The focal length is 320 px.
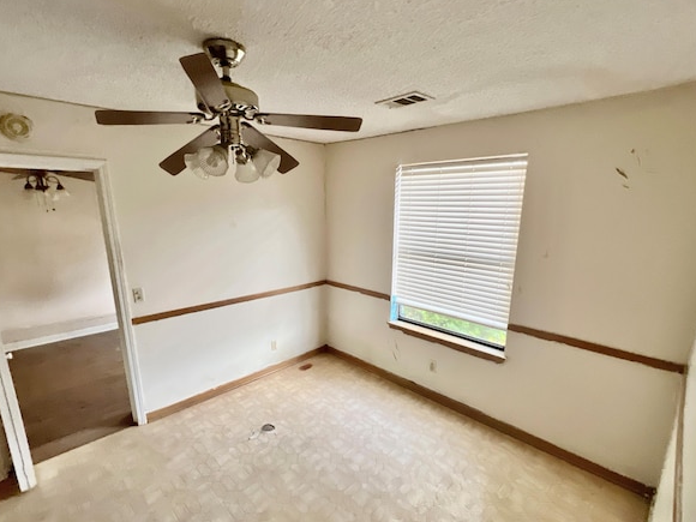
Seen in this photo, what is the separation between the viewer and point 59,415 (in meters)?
2.52

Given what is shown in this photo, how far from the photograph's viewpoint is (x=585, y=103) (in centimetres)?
194

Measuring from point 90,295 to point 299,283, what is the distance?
123 inches

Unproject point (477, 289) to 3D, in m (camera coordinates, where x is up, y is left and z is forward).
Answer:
(-0.23, -0.99, 2.52)

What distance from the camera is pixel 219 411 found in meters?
2.63

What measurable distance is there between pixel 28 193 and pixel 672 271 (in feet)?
19.4

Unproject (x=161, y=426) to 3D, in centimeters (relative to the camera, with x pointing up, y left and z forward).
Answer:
(-131, 148, 242)

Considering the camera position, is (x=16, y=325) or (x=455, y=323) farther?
(x=16, y=325)

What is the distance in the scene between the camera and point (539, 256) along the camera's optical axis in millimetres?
2189

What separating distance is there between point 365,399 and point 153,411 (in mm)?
1776

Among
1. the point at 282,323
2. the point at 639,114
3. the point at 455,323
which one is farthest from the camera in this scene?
the point at 282,323

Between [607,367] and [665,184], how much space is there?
3.56 ft

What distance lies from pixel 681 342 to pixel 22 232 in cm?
606

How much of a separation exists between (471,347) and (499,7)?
219 centimetres

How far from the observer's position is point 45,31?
109cm

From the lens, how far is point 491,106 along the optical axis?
2.04 m

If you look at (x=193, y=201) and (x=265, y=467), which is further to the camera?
(x=193, y=201)

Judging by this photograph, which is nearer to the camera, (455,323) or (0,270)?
(455,323)

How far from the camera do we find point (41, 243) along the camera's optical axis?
12.5 ft

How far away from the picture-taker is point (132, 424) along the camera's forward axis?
95.9 inches

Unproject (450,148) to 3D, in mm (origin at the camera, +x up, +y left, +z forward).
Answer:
(866, -781, 2502)

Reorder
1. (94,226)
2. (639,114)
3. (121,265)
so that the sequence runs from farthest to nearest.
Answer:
(94,226)
(121,265)
(639,114)

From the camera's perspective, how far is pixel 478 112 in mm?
2163
